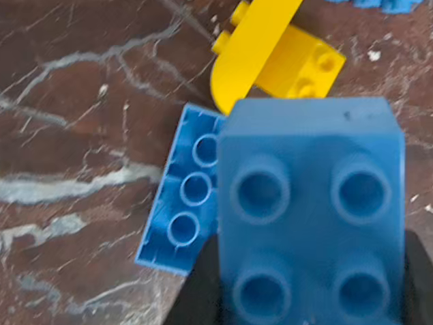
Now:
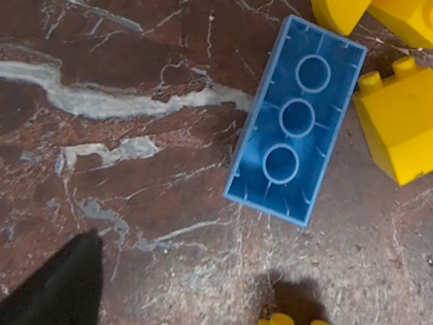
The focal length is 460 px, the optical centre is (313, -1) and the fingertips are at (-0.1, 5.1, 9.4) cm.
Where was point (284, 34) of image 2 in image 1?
[181, 120]
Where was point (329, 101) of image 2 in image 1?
[222, 172]
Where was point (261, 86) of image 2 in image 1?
[166, 164]
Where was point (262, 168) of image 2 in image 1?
[167, 234]
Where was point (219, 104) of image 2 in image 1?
[136, 180]
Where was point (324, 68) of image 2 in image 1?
[216, 145]
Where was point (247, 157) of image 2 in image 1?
[155, 226]
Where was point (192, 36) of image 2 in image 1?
[110, 124]
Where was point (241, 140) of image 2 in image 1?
[149, 212]
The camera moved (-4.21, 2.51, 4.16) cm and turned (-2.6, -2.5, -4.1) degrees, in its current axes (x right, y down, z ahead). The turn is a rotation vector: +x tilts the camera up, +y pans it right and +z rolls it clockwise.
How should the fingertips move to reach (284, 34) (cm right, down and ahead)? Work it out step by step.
Match in image 1: (181, 120)
Lens distortion: small
Without the rotation = (181, 120) rotated by (2.6, 2.5, 4.1) degrees = (196, 88)
Parallax in x = 196 - 284 = -88 px
Pixels from centre = 196 - 313 = -117 px
Depth = (focal length * move right - pixels from centre * move ahead) / parallax = (460 * (-4.21) - (-117) * 4.16) / (-88) = (-1936.6 - (-486.72)) / (-88) = -1449.88 / (-88) = 16.5 cm
Right of the camera = (x - centre x) * depth / focal length = (284 - 313) * 16.5 / 460 = -1.0 cm
Down from the camera = (y - centre y) * depth / focal length = (34 - (-1)) * 16.5 / 460 = 1.3 cm
Offset = (right, down, depth) - fingertips = (-1.0, 1.3, 16.5) - (-0.1, 5.1, 9.4) = (-0.9, -3.8, 7.1) cm
Between the fingers? no
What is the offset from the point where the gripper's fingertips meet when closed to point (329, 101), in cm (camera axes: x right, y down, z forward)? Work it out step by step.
Match in image 1: (222, 172)
Lens distortion: small
Without the rotation = (222, 172) rotated by (2.6, 2.5, 4.1) degrees = (233, 141)
Parallax in x = 233 - 329 = -96 px
Pixels from centre = 233 - 313 = -80 px
Depth = (focal length * move right - pixels from centre * move ahead) / parallax = (460 * (-4.21) - (-80) * 4.16) / (-96) = (-1936.6 - (-332.8)) / (-96) = -1603.8 / (-96) = 16.7 cm
Right of the camera ~ 0.6 cm
Down from the camera ~ 3.5 cm
Offset = (right, down, depth) - fingertips = (0.6, 3.5, 16.7) - (-0.1, 5.1, 9.4) = (0.7, -1.6, 7.3) cm
Between the fingers? no
